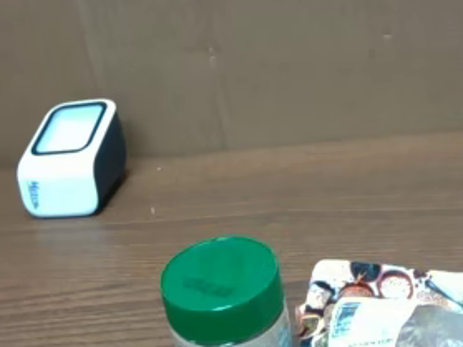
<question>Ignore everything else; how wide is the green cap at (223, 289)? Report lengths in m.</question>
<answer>Roughly 0.061 meters.</answer>
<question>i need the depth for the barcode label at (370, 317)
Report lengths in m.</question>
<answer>Approximately 0.282 meters.</answer>
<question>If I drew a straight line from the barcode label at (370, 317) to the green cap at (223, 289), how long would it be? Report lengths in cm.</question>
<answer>I get 7.9 centimeters.</answer>
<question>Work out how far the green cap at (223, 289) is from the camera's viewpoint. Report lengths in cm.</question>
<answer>I'd say 27.8 centimeters.</answer>
